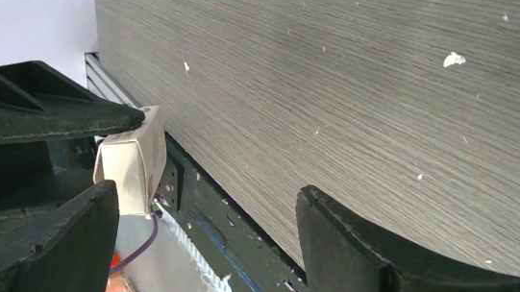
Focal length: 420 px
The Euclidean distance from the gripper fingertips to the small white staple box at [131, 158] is 1.2in.
